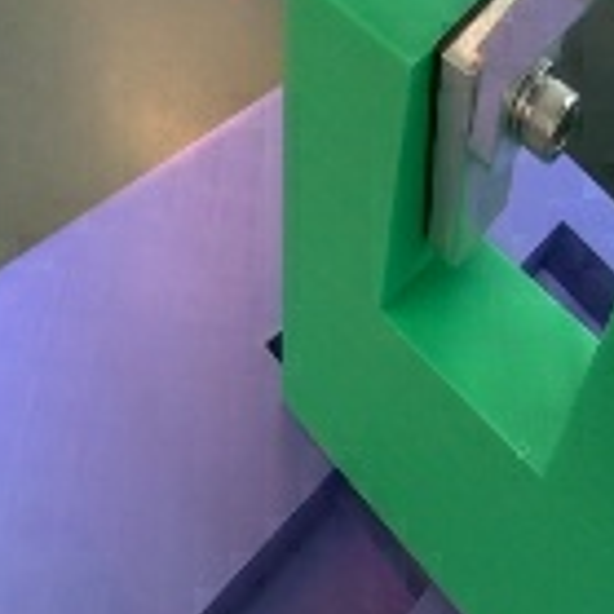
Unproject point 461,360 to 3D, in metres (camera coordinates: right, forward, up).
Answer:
(0.031, 0.136, -0.008)

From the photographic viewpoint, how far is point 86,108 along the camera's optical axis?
31.3 centimetres

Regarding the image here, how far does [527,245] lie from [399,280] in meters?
0.11

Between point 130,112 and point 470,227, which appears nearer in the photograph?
point 470,227

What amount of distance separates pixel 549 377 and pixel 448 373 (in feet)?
0.07

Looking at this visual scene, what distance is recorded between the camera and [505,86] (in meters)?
0.11

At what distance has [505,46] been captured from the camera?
0.10 metres

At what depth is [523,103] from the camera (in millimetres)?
111

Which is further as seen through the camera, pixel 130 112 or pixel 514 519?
pixel 130 112

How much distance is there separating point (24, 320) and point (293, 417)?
0.255 feet

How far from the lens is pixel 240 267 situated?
0.21 m

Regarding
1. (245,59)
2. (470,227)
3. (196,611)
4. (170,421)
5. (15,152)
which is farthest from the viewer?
(245,59)

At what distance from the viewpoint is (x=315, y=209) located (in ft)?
0.47

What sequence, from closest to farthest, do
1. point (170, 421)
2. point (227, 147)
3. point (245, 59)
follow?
point (170, 421), point (227, 147), point (245, 59)

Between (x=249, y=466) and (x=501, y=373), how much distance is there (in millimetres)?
77

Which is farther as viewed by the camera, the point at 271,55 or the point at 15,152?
the point at 271,55

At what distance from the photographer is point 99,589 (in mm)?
166

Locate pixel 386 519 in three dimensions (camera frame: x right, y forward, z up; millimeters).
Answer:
(21, 175, -41)

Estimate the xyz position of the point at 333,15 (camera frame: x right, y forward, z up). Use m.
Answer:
(0.005, 0.116, 0.037)

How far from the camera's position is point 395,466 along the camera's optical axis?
16.0 centimetres

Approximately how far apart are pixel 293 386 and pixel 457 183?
0.07 meters

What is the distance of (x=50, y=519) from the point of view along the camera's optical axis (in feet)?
0.57

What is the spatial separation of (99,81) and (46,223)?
66 millimetres
